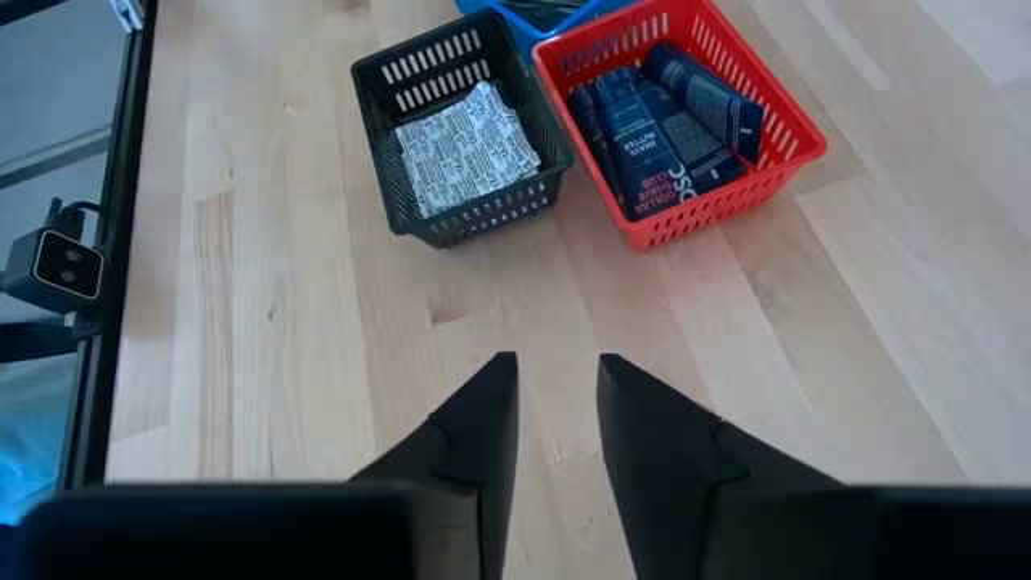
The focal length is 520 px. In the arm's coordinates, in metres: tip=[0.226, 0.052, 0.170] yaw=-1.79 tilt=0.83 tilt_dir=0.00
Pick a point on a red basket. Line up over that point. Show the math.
Red basket: pixel (693, 113)
Going straight down, the gripper lands at: (615, 473)
Error right in the image ≈ 0.066 m
Error up in the image ≈ 0.210 m
Image right, in the arm's axes = (cos(yaw), sin(yaw)) = (cos(-1.79), sin(-1.79)) = (-0.217, -0.976)
Image up, in the arm's axes = (-sin(yaw), cos(yaw)) = (0.976, -0.217)
Move = error right * image right + error up * image up = 0.066 * (-0.217, -0.976) + 0.210 * (0.976, -0.217) = (0.191, -0.110) m
Target = tip + move = (0.226, 0.052) + (0.191, -0.110) = (0.417, -0.058) m
Length of the move = sqrt(0.191^2 + (-0.110)^2) = 0.220 m
Lined up to begin with (within 0.02 m)? 0.220 >= 0.02, so no
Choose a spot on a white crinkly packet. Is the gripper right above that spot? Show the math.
White crinkly packet: pixel (469, 149)
Going straight down, the gripper lands at: (615, 473)
Error right in the image ≈ -0.082 m
Error up in the image ≈ 0.213 m
Image right, in the arm's axes = (cos(yaw), sin(yaw)) = (cos(-1.79), sin(-1.79)) = (-0.217, -0.976)
Image up, in the arm's axes = (-sin(yaw), cos(yaw)) = (0.976, -0.217)
Move = error right * image right + error up * image up = -0.082 * (-0.217, -0.976) + 0.213 * (0.976, -0.217) = (0.226, 0.034) m
Target = tip + move = (0.226, 0.052) + (0.226, 0.034) = (0.452, 0.086) m
Length of the move = sqrt(0.226^2 + 0.034^2) = 0.229 m
Lined up (within 0.02 m)? 0.229 >= 0.02, so no
